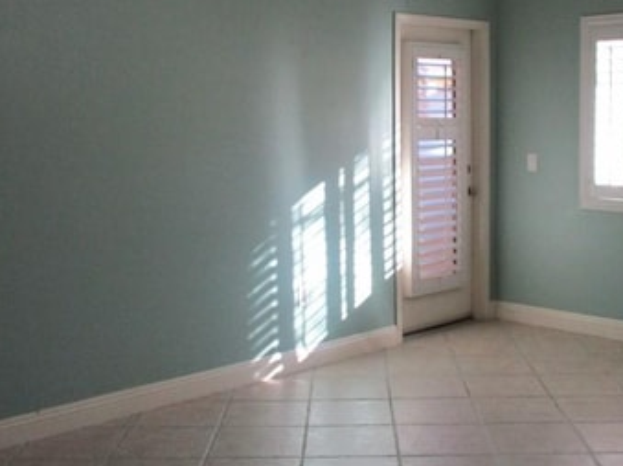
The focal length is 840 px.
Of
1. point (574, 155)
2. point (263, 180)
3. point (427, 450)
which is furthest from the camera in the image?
point (574, 155)

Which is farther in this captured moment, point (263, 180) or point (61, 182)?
point (263, 180)

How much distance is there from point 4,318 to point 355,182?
2117mm

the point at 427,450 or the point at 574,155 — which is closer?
the point at 427,450

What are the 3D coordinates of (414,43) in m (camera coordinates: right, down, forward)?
(0.67, -1.24, 5.34)

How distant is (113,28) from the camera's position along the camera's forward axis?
394 cm

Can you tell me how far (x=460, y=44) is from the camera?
5642 millimetres

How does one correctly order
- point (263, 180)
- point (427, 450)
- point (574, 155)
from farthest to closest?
point (574, 155), point (263, 180), point (427, 450)

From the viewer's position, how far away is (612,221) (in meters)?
5.31

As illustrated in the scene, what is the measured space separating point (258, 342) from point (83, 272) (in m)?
1.10

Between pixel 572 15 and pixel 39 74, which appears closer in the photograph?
pixel 39 74

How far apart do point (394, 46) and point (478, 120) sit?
1.01 meters

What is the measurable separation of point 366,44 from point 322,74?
40 centimetres

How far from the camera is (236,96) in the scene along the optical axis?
4404 mm

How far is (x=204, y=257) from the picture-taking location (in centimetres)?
439

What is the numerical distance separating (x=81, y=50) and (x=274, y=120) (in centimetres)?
113

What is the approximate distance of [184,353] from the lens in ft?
14.4

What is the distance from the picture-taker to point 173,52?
416 centimetres

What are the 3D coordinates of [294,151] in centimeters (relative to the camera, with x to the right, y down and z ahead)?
(-9, -46, 468)

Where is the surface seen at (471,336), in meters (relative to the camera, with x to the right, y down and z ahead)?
(1.06, 0.68, 5.53)

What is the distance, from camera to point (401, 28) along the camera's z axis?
17.1 feet

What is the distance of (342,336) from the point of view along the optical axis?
16.7ft

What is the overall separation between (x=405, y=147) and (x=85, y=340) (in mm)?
2377
